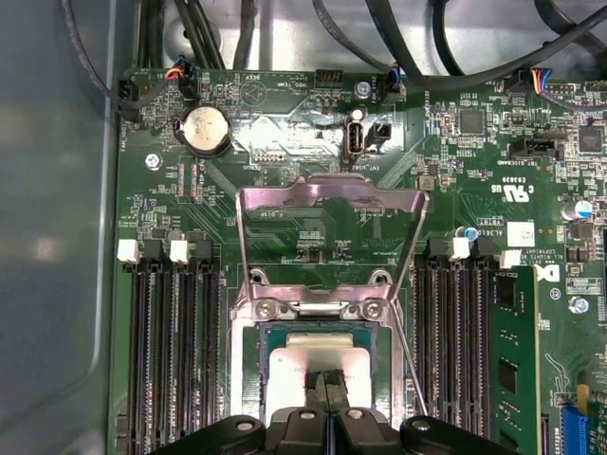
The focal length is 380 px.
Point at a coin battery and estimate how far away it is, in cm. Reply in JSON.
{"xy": [205, 129], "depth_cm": 16.5}
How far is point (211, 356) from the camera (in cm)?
16.3
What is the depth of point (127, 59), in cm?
17.6
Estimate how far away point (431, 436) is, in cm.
10.0
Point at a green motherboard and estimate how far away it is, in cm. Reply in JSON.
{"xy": [153, 204], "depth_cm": 16.8}
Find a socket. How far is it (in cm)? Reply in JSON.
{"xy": [321, 304], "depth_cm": 16.3}
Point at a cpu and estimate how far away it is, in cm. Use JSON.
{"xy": [289, 361], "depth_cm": 15.8}
